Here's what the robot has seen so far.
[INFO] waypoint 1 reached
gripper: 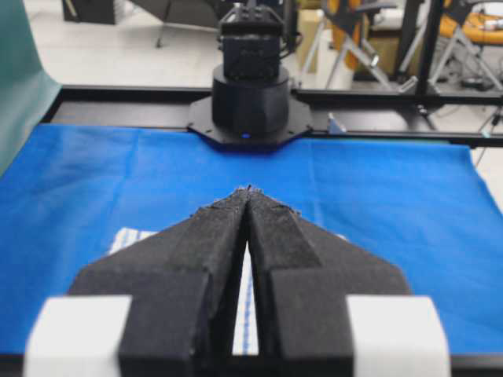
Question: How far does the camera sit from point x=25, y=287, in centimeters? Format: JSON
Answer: {"estimate_cm": 9.1}

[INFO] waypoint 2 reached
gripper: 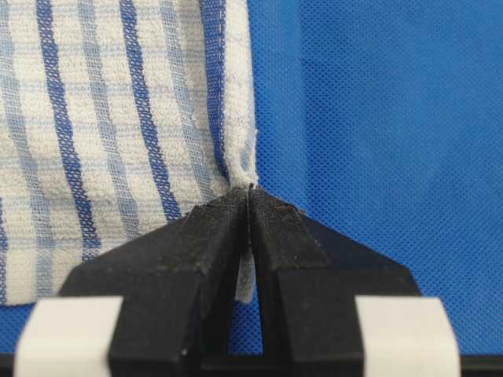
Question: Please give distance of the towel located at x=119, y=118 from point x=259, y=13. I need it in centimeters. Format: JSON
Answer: {"estimate_cm": 5.9}

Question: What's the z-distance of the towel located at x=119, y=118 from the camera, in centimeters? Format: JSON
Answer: {"estimate_cm": 15.8}

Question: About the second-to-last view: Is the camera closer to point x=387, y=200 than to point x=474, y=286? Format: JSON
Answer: {"estimate": false}

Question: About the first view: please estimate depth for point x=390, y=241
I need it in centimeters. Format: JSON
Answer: {"estimate_cm": 12.2}

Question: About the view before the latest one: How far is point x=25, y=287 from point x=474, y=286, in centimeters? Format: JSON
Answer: {"estimate_cm": 8.1}

